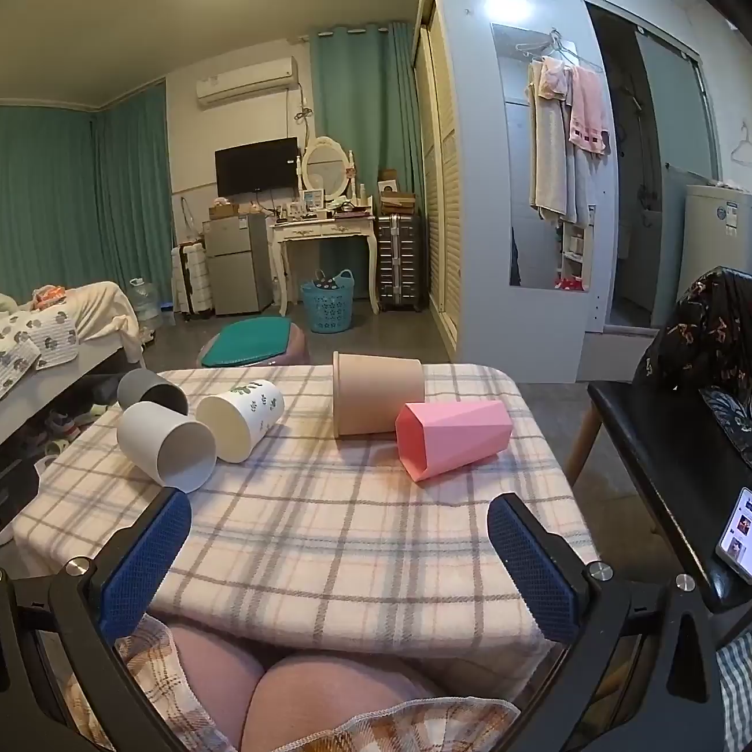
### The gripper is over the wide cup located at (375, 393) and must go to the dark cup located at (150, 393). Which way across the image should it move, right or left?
Left.

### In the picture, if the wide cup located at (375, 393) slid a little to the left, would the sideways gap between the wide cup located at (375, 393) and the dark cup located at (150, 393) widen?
No.

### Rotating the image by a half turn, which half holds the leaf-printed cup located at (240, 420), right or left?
Right.

